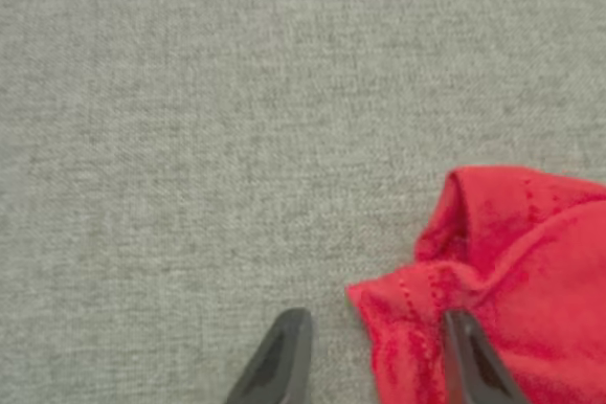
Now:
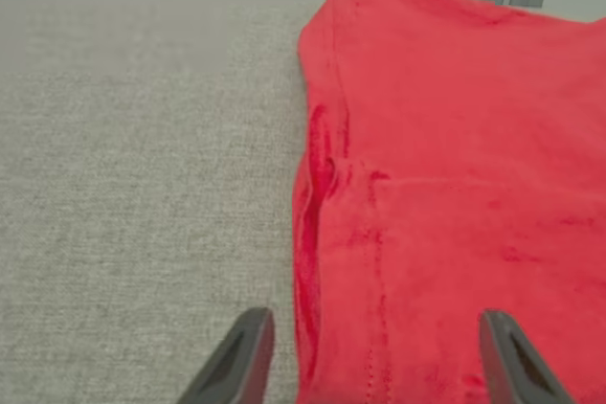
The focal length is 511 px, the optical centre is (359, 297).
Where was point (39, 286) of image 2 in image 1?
[83, 315]
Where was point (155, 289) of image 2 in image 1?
[252, 305]
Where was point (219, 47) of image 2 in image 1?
out of view
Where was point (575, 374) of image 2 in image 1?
out of view
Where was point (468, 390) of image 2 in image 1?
out of view
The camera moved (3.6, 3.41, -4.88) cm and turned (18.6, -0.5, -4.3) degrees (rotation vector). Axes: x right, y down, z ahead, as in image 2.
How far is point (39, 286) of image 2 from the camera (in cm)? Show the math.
Match in image 1: (83, 315)
Lens distortion: small
Without the rotation = (83, 315) rotated by (-18.6, 0.5, 4.3) degrees = (65, 466)
Parallax in y = 466 − 286 = 180 px
Pixels from centre = 466 − 297 = 169 px
Depth = (focal length × move down − pixels from centre × move ahead) / parallax = (511 × 3.41 − 169 × (-4.88)) / 180 = (1742.51 − (-824.72)) / 180 = 2567.23 / 180 = 14.3 cm
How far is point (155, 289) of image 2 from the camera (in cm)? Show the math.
Match in image 1: (252, 305)
Lens distortion: small
Without the rotation = (252, 305) rotated by (-18.6, 0.5, 4.3) degrees = (244, 469)
Parallax in y = 469 − 289 = 180 px
Pixels from centre = 469 − 297 = 172 px
Depth = (focal length × move down − pixels from centre × move ahead) / parallax = (511 × 3.41 − 172 × (-4.88)) / 180 = (1742.51 − (-839.36)) / 180 = 2581.87 / 180 = 14.3 cm
